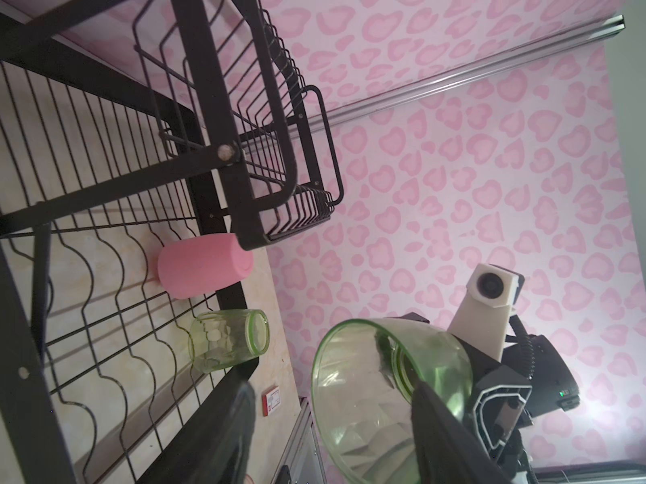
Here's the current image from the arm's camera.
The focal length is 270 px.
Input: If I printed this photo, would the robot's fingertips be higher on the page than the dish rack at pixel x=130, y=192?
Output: no
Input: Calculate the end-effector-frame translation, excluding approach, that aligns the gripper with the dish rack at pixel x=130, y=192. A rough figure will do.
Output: left by 12 cm and up by 4 cm
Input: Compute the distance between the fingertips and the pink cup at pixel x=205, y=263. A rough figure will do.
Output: 30 cm
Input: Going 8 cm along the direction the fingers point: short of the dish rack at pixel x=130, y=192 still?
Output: yes
